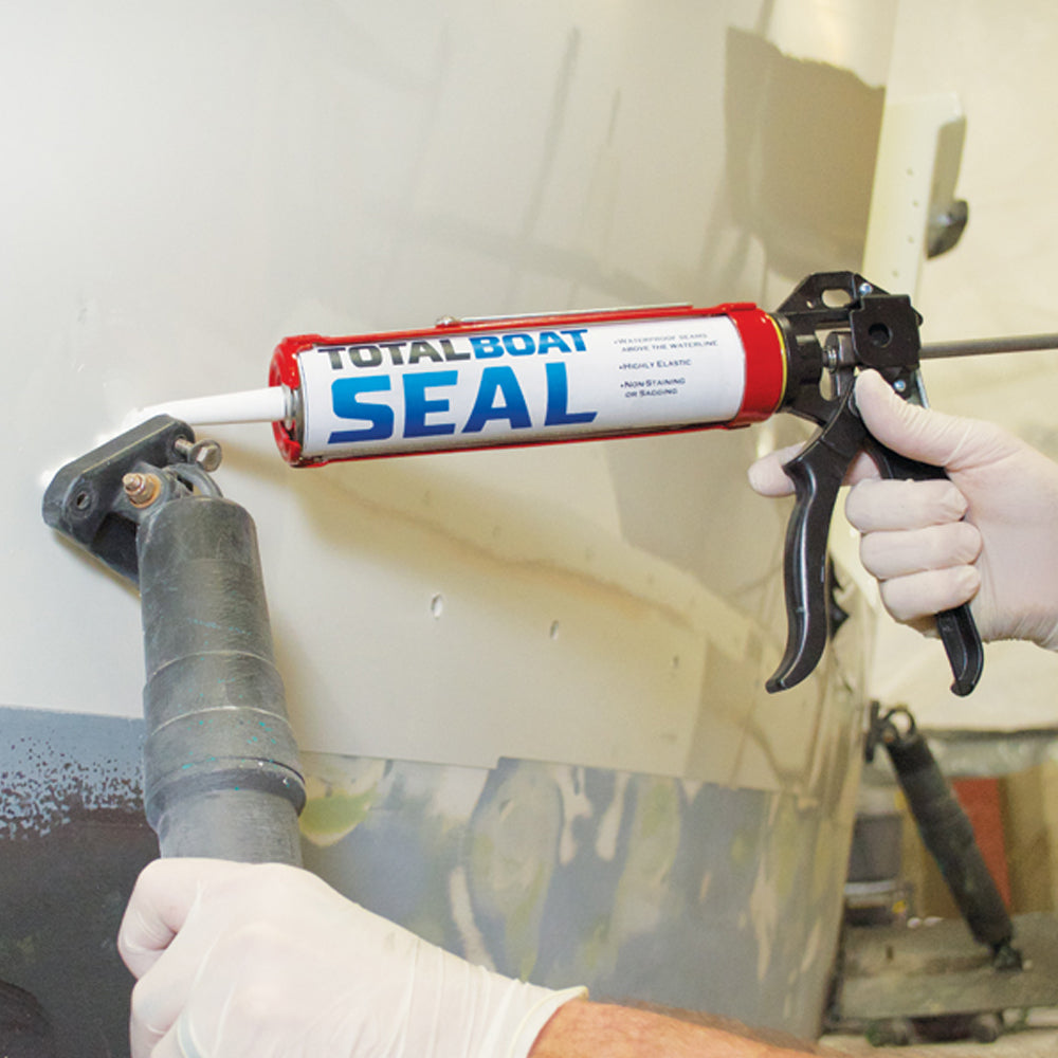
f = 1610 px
Tell me if the caulk cartridge would slide into a 0.031m opening without touching the sides. Answer yes or no.
=> no
Before I go further, how long is the caulk cartridge? Reply in plain English.
=> Roughly 0.265m at its longest.
Depth of the caulk gun handle at (813, 545) from the viewer? Reply in plain English.
=> About 0.733m from the camera.
Guess the length of the white plastic nozzle. Reply in plain English.
=> I'd put the white plastic nozzle at 0.062m.
wondering how long the caulk gun handle at (813, 545) is
Reply in plain English.
=> Around 0.147m, longest side.
Find the distance between the caulk cartridge and the camera. Reply in plain English.
=> Approximately 0.672m.
Find the depth of the white plastic nozzle. Reply in plain English.
=> That's 0.653m.
